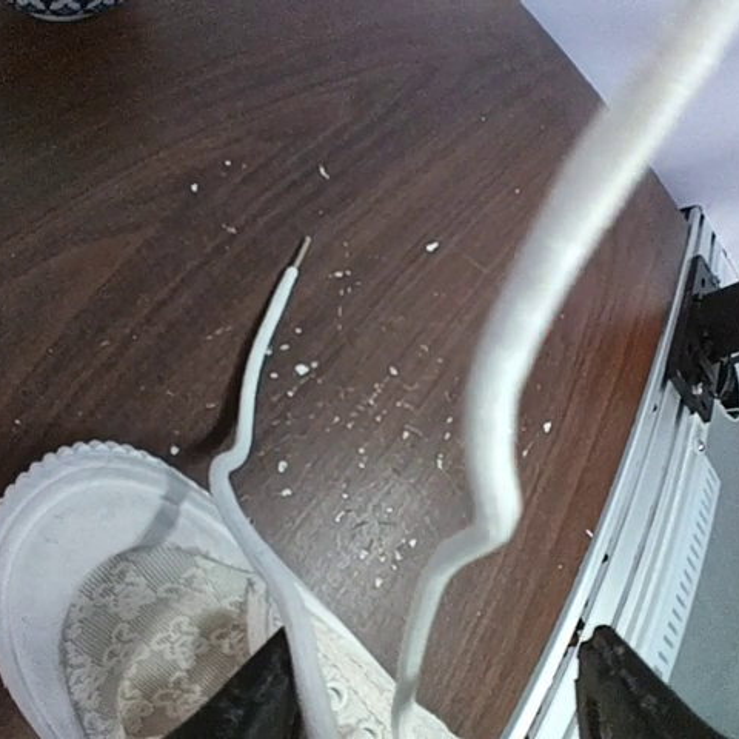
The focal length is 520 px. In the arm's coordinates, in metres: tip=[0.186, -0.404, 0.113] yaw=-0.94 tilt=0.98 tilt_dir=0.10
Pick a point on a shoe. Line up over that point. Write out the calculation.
Shoe: at (125, 604)
Spot straight below the gripper: (327, 626)
Gap right in the picture ≈ -0.058 m
Gap up in the picture ≈ 0.002 m
Picture right, in the arm's axes = (cos(yaw), sin(yaw)) = (cos(-0.94), sin(-0.94)) = (0.590, -0.808)
Picture up, in the arm's axes = (-sin(yaw), cos(yaw)) = (0.808, 0.590)
Move = gap right * picture right + gap up * picture up = -0.058 * (0.590, -0.808) + 0.002 * (0.808, 0.590) = (-0.033, 0.048) m
New position = tip + move = (0.186, -0.404) + (-0.033, 0.048) = (0.153, -0.356) m
Length of the move = sqrt((-0.033)^2 + 0.048^2) = 0.058 m
Lined up before moving (within 0.02 m)? 0.058 >= 0.02, so no
